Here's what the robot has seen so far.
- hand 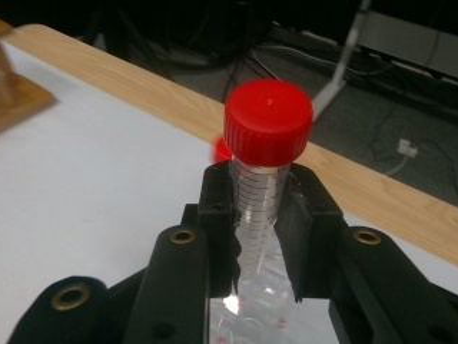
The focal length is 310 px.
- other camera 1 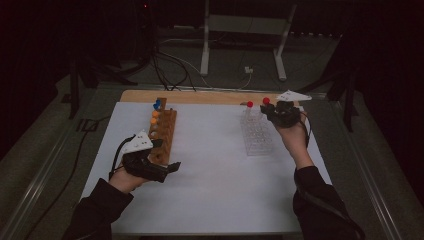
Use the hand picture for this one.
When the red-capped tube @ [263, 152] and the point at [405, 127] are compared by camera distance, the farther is the point at [405, 127].
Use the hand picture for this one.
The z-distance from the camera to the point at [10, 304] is 221 mm.
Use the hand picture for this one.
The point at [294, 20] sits 1991 mm from the camera.
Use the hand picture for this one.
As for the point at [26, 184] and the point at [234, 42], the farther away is the point at [234, 42].
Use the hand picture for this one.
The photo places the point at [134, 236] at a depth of 266 mm.
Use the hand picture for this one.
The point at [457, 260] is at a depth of 301 mm.
